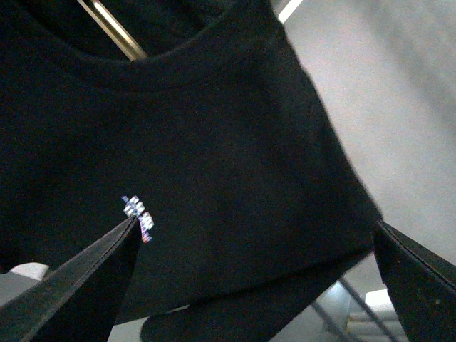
Where's the T-shirt seen at column 211, row 128 relative to the claw, left or right? left
